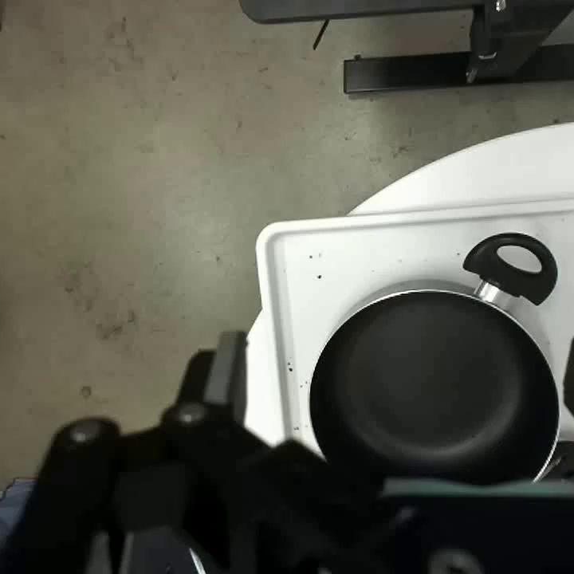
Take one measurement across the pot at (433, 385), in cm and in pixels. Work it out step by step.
Actual size ≈ 24.0 cm
Edges: (318, 360), (545, 358)
Size in the image = sqrt((545 - 318)^2 + (360 - 358)^2) = 227 px
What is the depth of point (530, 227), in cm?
65.5
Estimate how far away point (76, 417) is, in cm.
186.3
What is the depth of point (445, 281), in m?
0.686
